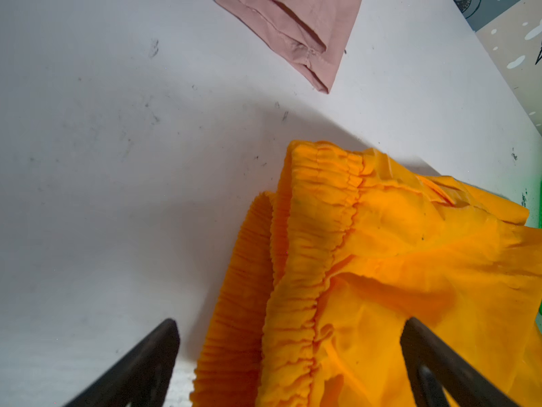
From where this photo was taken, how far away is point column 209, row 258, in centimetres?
15.7 centimetres.
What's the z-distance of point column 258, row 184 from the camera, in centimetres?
17.7 centimetres.
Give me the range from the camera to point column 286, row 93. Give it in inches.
7.6 inches.
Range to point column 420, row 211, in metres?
0.180 metres.
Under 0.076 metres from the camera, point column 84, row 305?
No.
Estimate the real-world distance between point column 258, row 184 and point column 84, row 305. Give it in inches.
4.7 inches.
